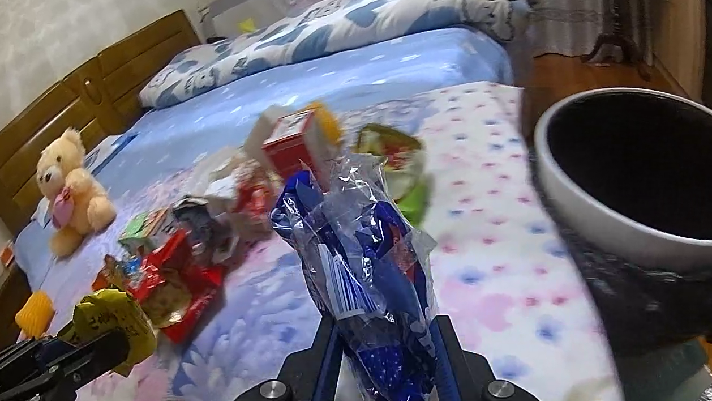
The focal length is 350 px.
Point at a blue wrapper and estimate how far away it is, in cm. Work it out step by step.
Position in the image: (364, 260)
Edges: (327, 313), (427, 258)
Apparent size = sqrt((427 - 327)^2 + (313 - 258)^2) = 114 px
Actual size ≈ 3.7 cm
Distance from the camera = focal length * actual size / apparent size = 350 * 3.7 / 114 = 11.4 cm
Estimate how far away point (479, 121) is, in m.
0.327
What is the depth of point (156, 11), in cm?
167.5
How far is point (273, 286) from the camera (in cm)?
25.0
